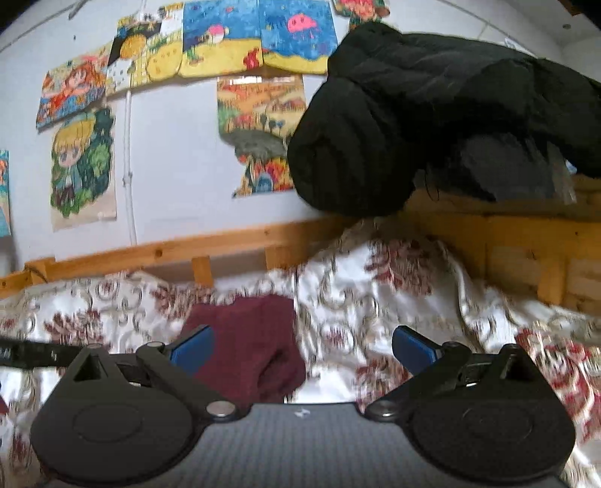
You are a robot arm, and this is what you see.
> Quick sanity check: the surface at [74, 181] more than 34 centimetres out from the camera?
yes
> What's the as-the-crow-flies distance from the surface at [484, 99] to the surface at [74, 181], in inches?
About 39.2 inches, straight-line.
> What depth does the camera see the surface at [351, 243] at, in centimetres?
Close to 62.5 centimetres.
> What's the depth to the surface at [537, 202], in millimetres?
300 millimetres.
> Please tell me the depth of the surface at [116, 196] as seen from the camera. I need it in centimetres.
Roughly 65.8 centimetres from the viewpoint.
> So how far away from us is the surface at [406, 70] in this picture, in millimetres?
It's about 389 millimetres away.
